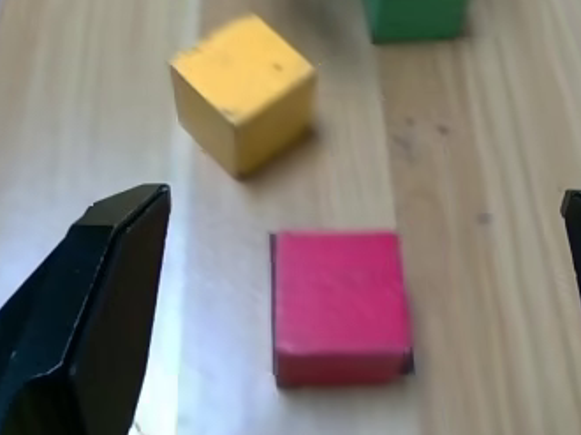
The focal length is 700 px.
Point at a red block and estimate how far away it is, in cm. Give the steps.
Location: (340, 307)
Edges: (340, 232), (343, 385)
Span in pixels = √((343 − 340)² + (385 − 232)²) = 153 px
True span ≈ 5.0 cm
Distance = focal length × true span ÷ span in pixels = 700 × 5.0 ÷ 153 = 22.9 cm
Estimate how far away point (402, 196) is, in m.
0.275
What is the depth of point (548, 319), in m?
0.251
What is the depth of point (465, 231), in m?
0.268
